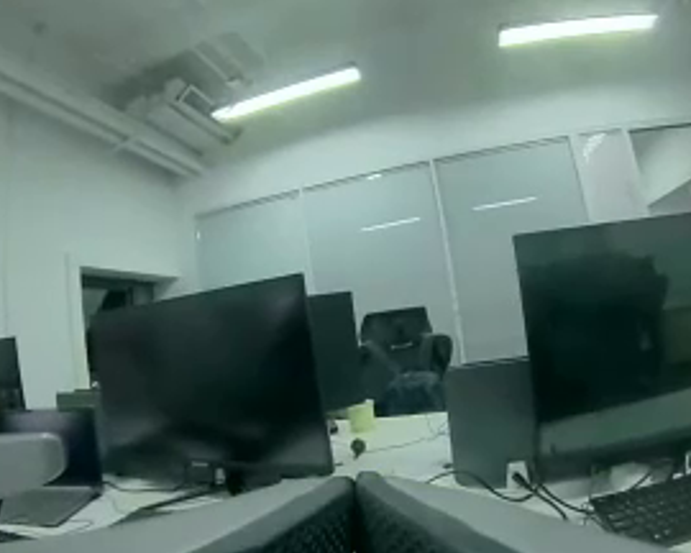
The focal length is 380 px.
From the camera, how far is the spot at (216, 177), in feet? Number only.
14

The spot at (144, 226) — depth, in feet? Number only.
12

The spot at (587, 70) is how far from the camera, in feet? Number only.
10

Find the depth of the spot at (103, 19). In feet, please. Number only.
8

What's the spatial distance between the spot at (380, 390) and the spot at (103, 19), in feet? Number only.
12

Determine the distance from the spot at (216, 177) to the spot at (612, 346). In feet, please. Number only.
14

